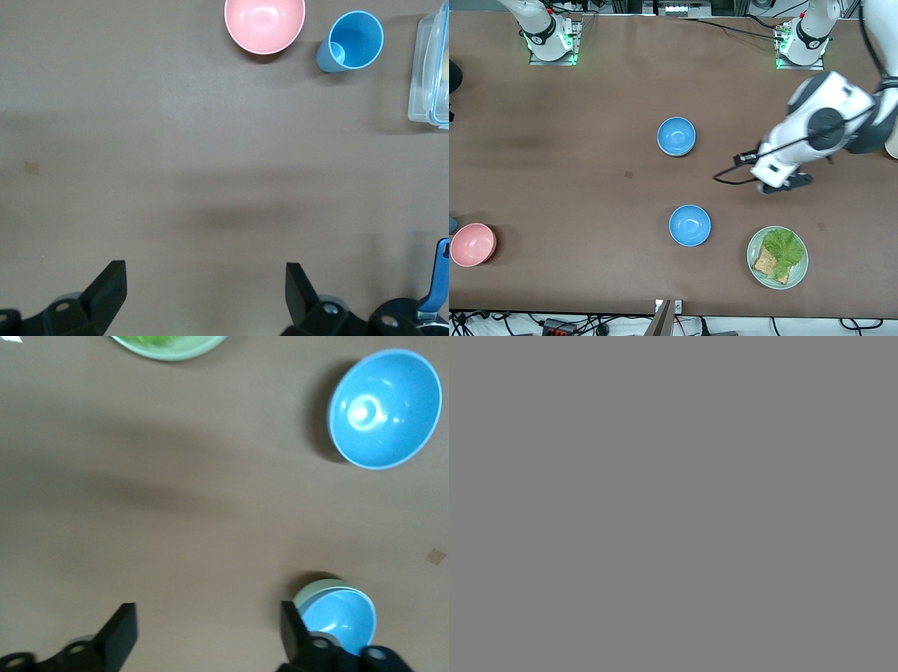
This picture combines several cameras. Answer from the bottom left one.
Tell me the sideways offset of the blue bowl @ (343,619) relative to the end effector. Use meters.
right by 0.209 m

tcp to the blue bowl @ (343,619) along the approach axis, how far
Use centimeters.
roughly 28.3 cm

